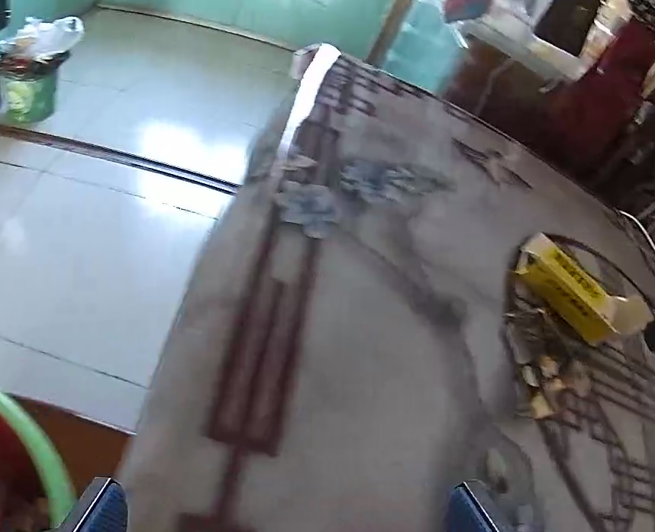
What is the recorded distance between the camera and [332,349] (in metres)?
0.30

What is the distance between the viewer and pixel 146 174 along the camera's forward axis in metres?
1.42

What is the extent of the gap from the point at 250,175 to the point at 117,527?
35.7cm

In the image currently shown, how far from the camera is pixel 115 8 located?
2278mm

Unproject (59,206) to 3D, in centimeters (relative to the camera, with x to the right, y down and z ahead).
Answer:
(-77.4, -20.5, 121.3)

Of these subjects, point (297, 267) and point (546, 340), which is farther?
point (546, 340)

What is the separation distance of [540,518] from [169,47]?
241.7 cm

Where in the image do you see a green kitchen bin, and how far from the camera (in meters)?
(30, 91), 1.318 meters

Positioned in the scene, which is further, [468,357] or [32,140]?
[32,140]

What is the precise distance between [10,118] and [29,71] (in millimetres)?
241

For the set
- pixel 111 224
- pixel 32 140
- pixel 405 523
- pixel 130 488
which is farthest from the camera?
pixel 32 140

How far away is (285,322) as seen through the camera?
0.30 meters

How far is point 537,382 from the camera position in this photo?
34.8cm

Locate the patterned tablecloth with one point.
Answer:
(293,347)

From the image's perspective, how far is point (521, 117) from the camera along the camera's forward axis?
1.18 meters

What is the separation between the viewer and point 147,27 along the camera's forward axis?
221.4 centimetres

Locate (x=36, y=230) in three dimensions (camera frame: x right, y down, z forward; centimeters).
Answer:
(-80.3, -13.3, 112.9)

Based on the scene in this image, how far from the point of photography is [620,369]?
43.2cm

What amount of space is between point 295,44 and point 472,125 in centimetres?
213.5

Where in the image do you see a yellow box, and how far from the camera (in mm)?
(568, 294), 411 mm
